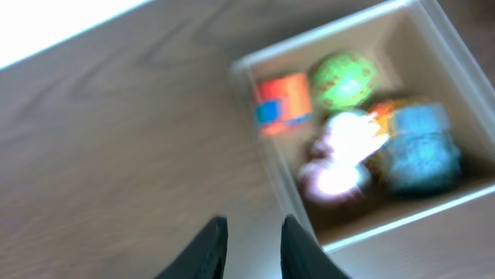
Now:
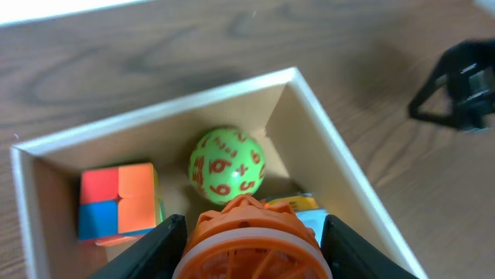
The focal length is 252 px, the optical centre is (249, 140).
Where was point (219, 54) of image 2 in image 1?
out of view
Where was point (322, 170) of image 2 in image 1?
[428, 77]
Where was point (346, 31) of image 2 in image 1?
out of view
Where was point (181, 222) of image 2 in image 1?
on the gripper
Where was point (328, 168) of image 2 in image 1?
[434, 74]
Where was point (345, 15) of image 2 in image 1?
out of view
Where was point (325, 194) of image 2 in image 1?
[428, 97]
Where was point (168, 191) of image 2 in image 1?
hidden
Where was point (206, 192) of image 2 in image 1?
[332, 97]
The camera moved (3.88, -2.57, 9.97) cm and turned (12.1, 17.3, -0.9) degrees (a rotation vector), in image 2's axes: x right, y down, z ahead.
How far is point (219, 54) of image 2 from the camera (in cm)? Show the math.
In image 1: out of view, so can't triangulate
Estimated depth ≈ 32.0 cm
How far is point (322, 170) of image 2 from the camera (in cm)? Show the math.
In image 1: (428, 77)
Lens distortion: small
Corrected for the turn = (428, 77) rotated by (-12.1, -17.3, 0.9) degrees = (329, 139)
Disparity in y = 139 − 170 = -31 px
Pixels from centre = 139 − 140 = -1 px
Depth = (focal length × move down − pixels from centre × move ahead) ÷ disparity = (252 × (-2.57) − (-1) × 9.97) ÷ (-31) = (-647.64 − (-9.97)) ÷ (-31) = -637.67 ÷ (-31) = 20.6 cm
